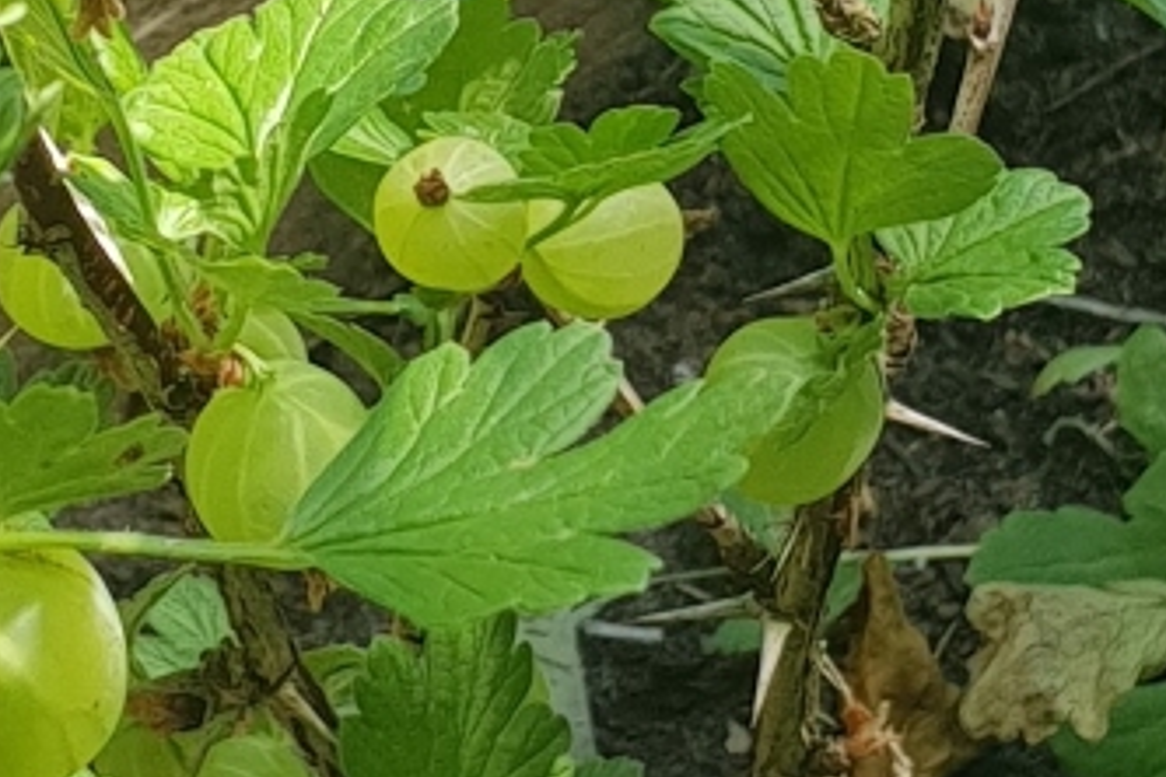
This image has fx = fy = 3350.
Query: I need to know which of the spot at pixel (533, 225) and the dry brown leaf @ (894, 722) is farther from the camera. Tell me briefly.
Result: the dry brown leaf @ (894, 722)
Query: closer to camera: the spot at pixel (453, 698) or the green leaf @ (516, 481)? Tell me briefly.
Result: The green leaf @ (516, 481), I think.
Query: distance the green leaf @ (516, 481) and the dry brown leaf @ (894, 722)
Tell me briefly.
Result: 19.4 cm or so.
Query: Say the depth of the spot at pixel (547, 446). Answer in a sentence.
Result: I'd estimate 25.3 cm.
